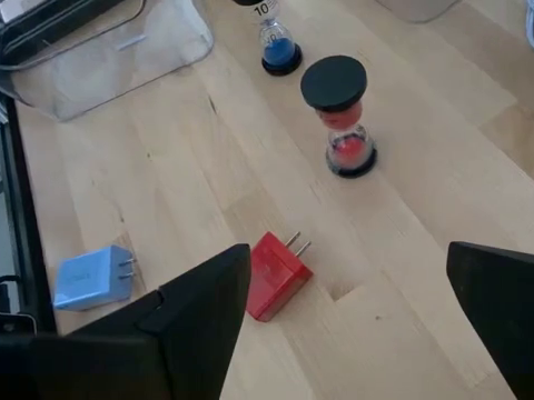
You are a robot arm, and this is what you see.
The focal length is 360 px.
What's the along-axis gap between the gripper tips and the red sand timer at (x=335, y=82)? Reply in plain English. About 16.4 centimetres along the axis.
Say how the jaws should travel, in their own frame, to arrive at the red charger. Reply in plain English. 4.1 centimetres left, 9.5 centimetres down and 14.4 centimetres forward, gripper frame.
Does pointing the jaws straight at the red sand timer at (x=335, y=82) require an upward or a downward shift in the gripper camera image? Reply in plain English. Go up to aim at the red sand timer at (x=335, y=82).
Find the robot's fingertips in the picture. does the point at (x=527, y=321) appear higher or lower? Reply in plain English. In the picture, the point at (x=527, y=321) appears lower than the robot's fingertips.
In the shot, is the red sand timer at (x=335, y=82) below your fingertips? No.
